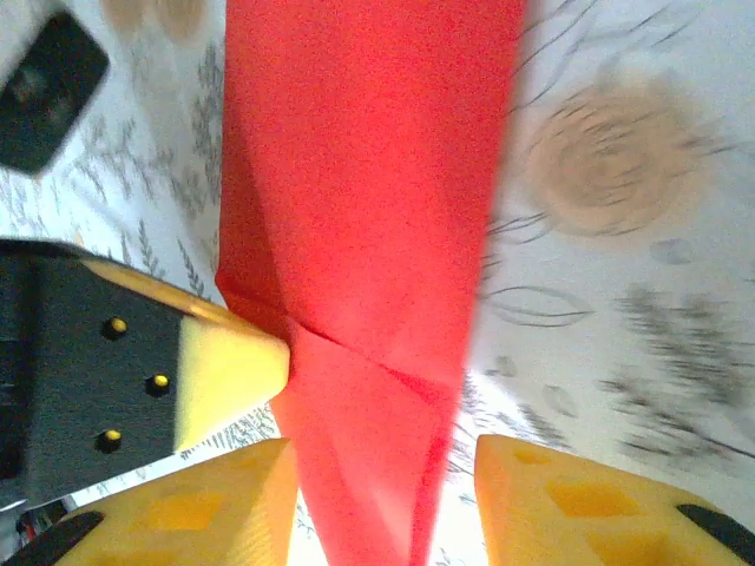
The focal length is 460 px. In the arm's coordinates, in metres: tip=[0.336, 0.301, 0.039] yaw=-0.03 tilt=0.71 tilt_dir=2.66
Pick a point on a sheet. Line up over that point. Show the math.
Sheet: at (367, 177)
Spot straight below the gripper: (449, 413)
Error right in the picture ≈ -0.024 m
Error up in the picture ≈ 0.058 m
Picture right, in the arm's axes = (cos(yaw), sin(yaw)) = (cos(-0.03), sin(-0.03)) = (1.000, -0.030)
Picture up, in the arm's axes = (-sin(yaw), cos(yaw)) = (0.030, 1.000)
Move = error right × picture right + error up × picture up = -0.024 × (1.000, -0.030) + 0.058 × (0.030, 1.000) = (-0.022, 0.059) m
Goal = tip + move = (0.336, 0.301) + (-0.022, 0.059) = (0.314, 0.360) m
Length of the move = √((-0.022)² + 0.059²) = 0.063 m
Already lined up (within 0.02 m)? 0.063 ≥ 0.02, so no
